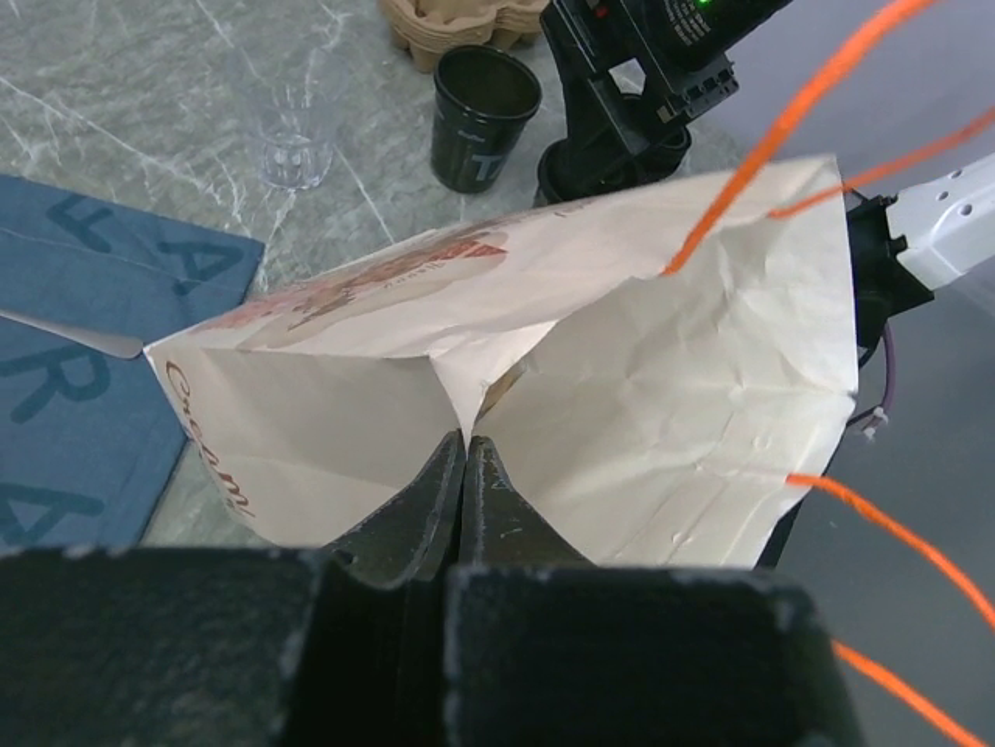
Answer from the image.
Which way along the image's horizontal axis does the dark cup need to go to meet the bag @ [647, 403]? Reply with left or right. right
Is the dark cup supposed to come closer to the camera or go farther from the camera to get to the bag @ [647, 403]? closer
Is the dark cup narrow enough for a parallel gripper with a 2 inches stroke? Reply YES or NO. NO
For the bag @ [647, 403] to reach the dark cup, which vertical direction in the image does it need to move? up
